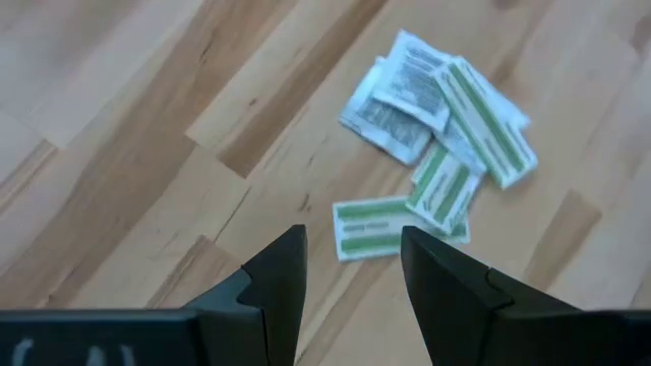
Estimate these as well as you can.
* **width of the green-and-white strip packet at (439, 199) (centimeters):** 3.8
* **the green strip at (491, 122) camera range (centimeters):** 21.9
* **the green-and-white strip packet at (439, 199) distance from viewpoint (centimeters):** 21.1
